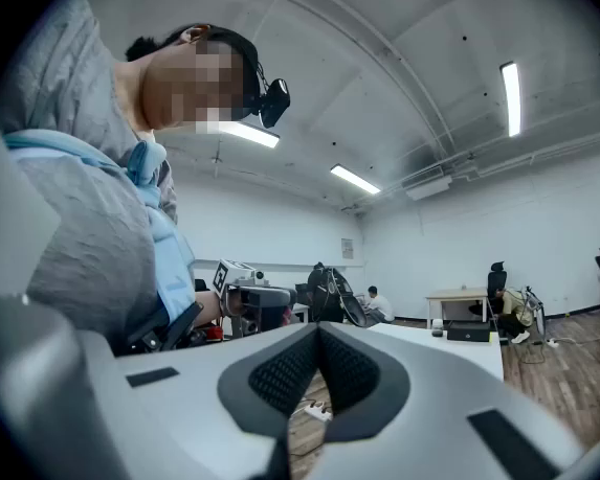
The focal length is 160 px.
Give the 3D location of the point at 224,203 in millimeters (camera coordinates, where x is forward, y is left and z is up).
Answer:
(3075, 1538, 746)

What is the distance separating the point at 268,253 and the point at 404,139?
3.326 m

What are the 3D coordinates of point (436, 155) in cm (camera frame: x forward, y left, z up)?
(217.4, -252.9, 165.6)

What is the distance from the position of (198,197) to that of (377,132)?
3.415 meters

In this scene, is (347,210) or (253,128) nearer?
(253,128)

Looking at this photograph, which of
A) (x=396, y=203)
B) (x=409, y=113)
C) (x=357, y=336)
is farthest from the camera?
(x=396, y=203)

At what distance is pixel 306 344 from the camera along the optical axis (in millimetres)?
88

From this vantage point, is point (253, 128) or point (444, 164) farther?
point (444, 164)

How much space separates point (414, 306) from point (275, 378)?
4078 millimetres

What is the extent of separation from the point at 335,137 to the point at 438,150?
1.947m

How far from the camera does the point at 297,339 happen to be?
0.084m

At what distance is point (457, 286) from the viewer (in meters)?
2.183

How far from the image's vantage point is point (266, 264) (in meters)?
3.202

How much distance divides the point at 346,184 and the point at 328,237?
142.9 centimetres

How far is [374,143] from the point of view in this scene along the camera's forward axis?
7.534 feet

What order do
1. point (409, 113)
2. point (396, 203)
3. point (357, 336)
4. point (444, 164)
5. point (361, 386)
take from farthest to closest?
1. point (396, 203)
2. point (444, 164)
3. point (409, 113)
4. point (357, 336)
5. point (361, 386)

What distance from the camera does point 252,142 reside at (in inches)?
96.87

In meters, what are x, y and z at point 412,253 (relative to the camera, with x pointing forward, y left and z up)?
(3.193, -2.631, -0.309)

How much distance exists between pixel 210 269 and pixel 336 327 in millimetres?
3136

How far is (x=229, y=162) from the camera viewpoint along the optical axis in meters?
2.870

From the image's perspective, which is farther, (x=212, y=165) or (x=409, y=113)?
(x=212, y=165)

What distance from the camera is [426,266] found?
2.835 meters

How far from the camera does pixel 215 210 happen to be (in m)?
2.956
